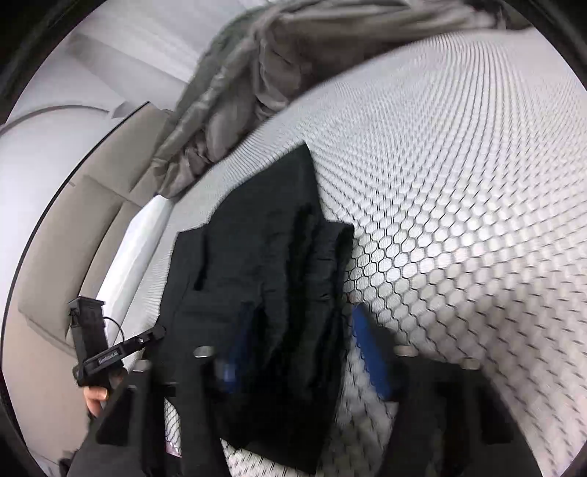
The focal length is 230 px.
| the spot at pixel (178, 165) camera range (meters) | 0.700 |
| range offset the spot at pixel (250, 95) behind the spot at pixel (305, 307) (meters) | 0.398 |
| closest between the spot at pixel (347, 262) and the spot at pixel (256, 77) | spot at pixel (347, 262) |
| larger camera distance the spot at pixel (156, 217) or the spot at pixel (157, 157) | spot at pixel (156, 217) |
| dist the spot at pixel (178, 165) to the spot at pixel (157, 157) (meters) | 0.087 |
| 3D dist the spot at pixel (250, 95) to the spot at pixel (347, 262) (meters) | 0.635 |
